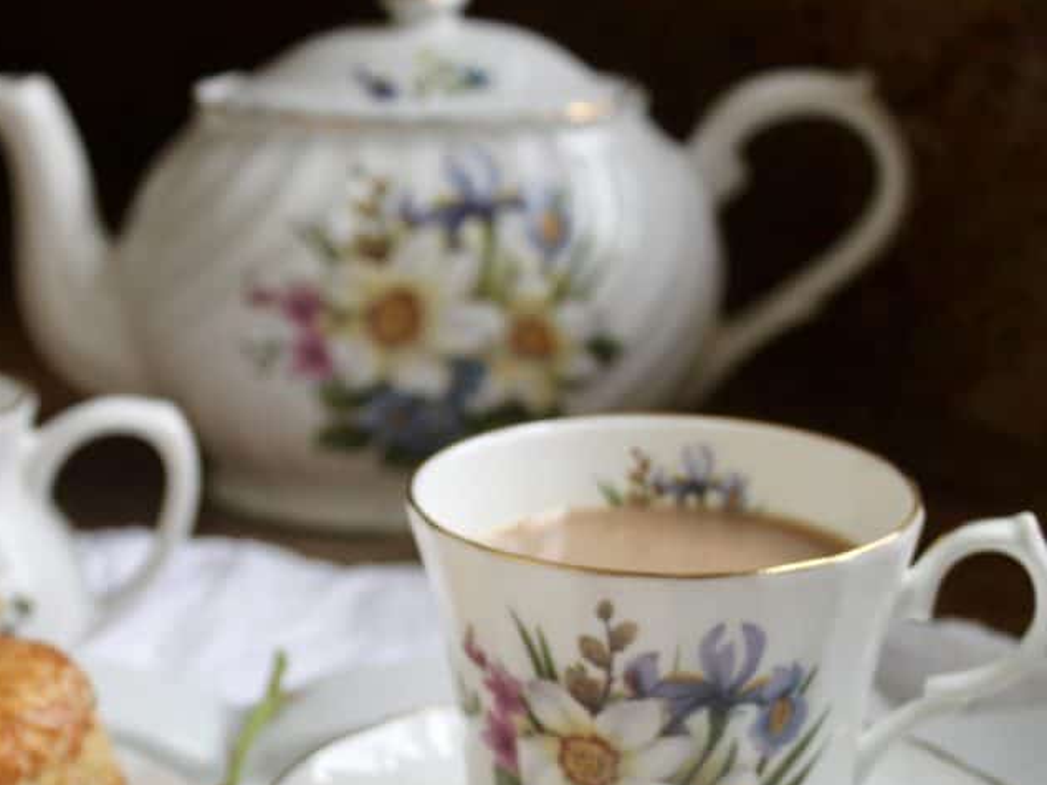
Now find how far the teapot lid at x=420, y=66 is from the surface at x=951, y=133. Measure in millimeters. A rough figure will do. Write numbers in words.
One hundred fifty-four millimetres

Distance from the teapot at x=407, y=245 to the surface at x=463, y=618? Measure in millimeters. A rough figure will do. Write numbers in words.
Two hundred sixty-three millimetres

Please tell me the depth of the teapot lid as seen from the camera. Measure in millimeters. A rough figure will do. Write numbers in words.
Seven hundred forty-five millimetres

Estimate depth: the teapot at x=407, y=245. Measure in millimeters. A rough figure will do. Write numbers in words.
Seven hundred thirty-nine millimetres

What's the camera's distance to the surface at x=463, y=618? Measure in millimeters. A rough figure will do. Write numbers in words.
Four hundred ninety-six millimetres

